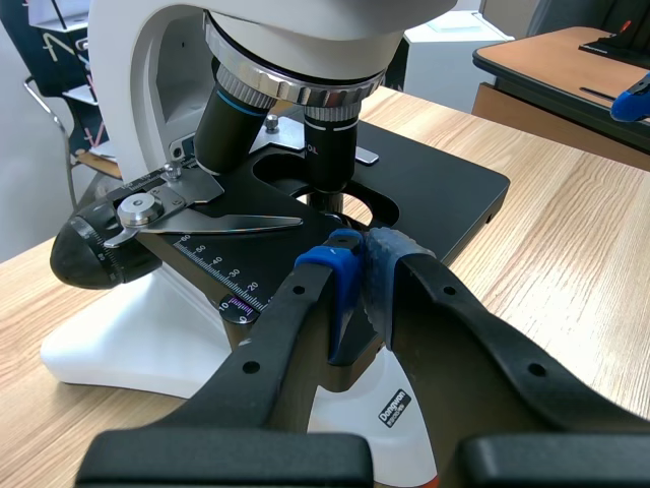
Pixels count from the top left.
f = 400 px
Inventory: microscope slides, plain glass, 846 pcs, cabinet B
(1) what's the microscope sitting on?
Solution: The microscope is sitting on a light wood-grain table.
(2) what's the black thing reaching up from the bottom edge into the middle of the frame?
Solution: It's a two-fingered gripper with blue material on its fingertips.
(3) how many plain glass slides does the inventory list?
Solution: 846 pcs
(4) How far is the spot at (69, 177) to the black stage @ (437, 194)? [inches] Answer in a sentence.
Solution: I'd say 51.9 inches.
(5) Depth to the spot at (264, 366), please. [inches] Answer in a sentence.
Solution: The depth is 2.8 inches.
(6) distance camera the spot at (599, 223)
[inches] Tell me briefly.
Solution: Roughly 18.2 inches from the viewpoint.
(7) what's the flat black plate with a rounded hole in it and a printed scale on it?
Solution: the microscope stage
